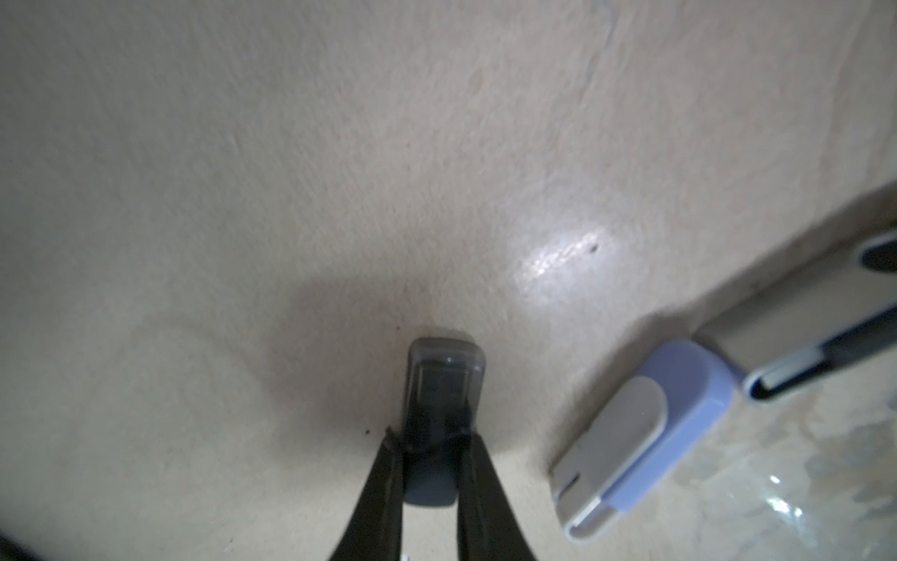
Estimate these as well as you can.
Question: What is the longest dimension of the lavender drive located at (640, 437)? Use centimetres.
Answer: 5.8 centimetres

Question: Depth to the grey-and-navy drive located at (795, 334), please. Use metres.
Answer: 0.069 metres

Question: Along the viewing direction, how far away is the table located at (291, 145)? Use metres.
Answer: 0.059 metres

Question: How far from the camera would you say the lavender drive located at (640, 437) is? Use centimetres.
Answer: 7.4 centimetres

